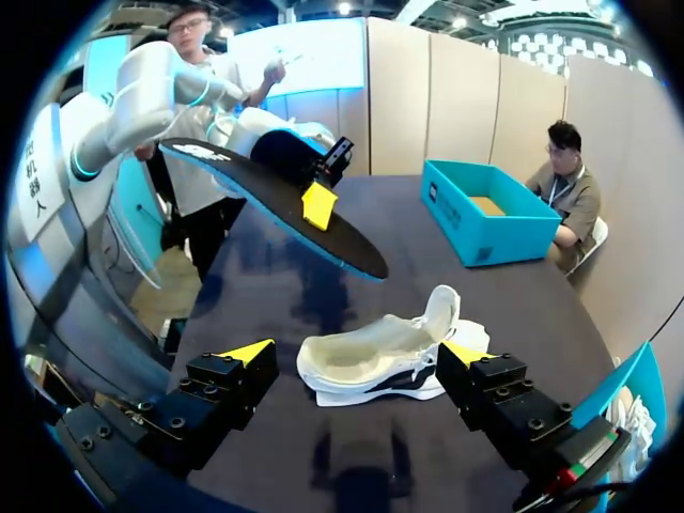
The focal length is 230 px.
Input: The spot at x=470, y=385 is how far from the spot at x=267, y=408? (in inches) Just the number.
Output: 12.8
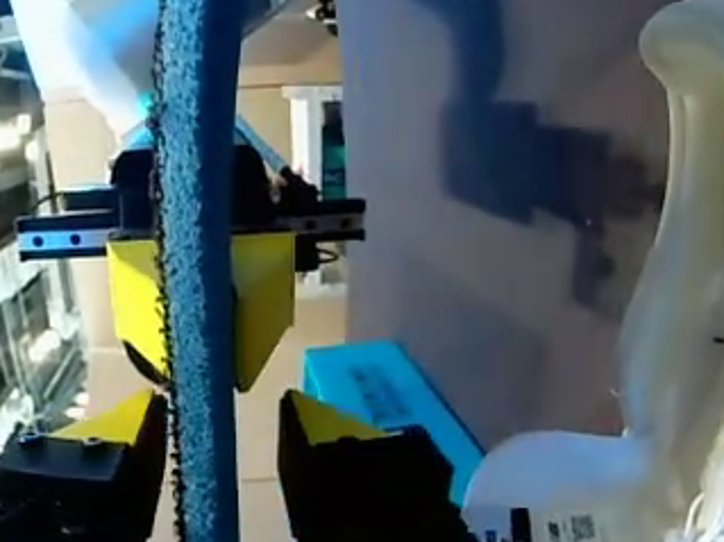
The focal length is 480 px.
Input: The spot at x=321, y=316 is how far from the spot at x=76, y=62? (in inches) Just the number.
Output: 97.3
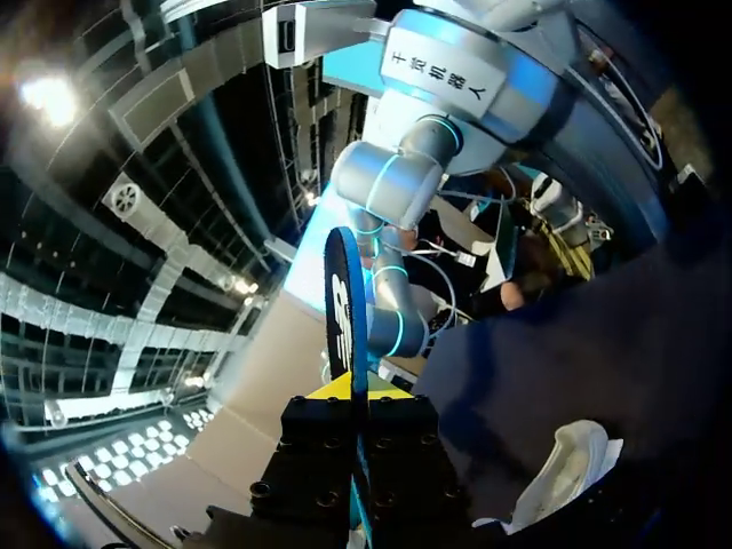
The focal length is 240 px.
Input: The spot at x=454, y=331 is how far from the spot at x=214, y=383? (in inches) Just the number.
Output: 322.2
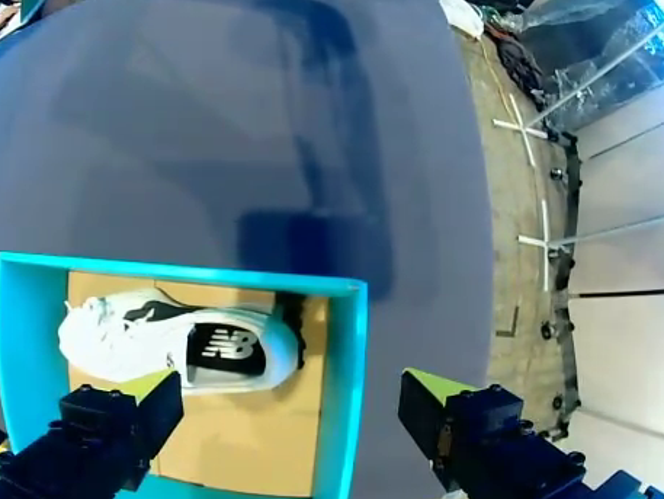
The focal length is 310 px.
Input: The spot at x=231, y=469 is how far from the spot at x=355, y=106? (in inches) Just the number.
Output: 20.4
